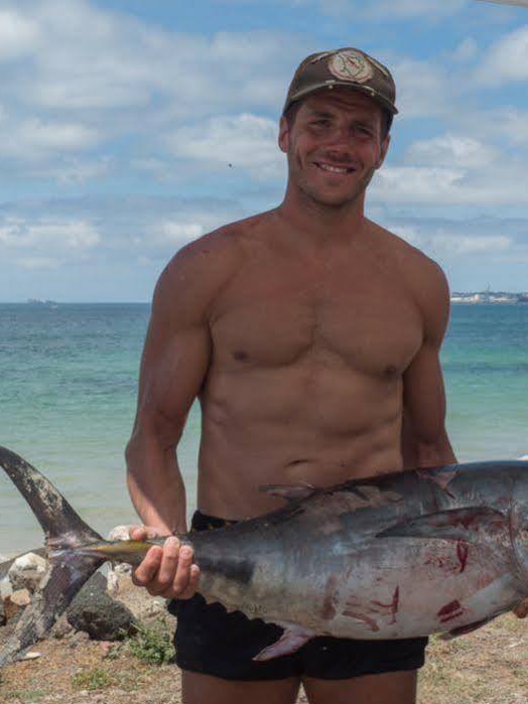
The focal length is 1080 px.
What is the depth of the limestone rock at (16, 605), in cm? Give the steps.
Endpoints: (12, 591), (12, 620)
Physical span ≈ 18.4 cm
Apparent span = 620 − 591 = 29 px
Depth = focal length × physical span / apparent span = 1080 × 18.4 / 29 = 685.2 cm
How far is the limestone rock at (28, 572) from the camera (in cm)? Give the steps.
Endpoints: (30, 552), (30, 592)
Physical span ≈ 28.5 cm
Apparent span = 592 − 552 = 40 px
Depth = focal length × physical span / apparent span = 1080 × 28.5 / 40 = 769.5 cm
